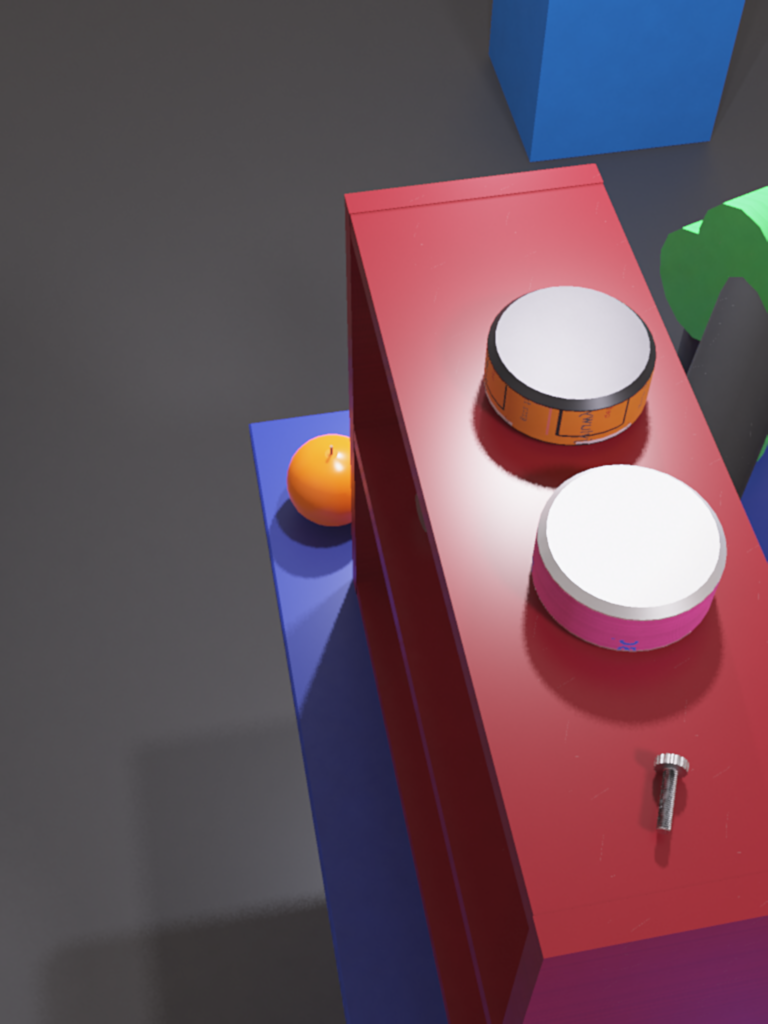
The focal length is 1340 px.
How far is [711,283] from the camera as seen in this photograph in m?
1.017

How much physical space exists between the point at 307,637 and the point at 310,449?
0.156 meters

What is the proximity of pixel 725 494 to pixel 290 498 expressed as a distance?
1.731 feet

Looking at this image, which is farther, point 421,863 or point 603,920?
point 421,863

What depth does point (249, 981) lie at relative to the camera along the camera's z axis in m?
1.566

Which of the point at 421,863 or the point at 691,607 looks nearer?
the point at 691,607

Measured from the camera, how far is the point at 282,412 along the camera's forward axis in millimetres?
2081

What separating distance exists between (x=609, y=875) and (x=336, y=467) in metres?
0.597

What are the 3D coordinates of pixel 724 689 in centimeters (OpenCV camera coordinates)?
(15.1, 7.9, 59.3)

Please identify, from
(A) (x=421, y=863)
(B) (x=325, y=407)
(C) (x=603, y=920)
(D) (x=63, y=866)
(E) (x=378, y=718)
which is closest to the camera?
(C) (x=603, y=920)

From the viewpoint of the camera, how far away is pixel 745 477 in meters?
1.000

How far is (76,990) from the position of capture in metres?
1.559

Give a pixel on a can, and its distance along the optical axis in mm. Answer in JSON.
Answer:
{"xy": [568, 365], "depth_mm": 659}

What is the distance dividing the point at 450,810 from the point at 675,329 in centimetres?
156.4

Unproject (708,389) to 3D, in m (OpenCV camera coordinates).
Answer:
(0.239, -0.090, 0.985)

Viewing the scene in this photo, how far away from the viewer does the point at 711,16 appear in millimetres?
2250

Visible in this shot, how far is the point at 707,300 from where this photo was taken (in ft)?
3.382

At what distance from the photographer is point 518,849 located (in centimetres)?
54.8
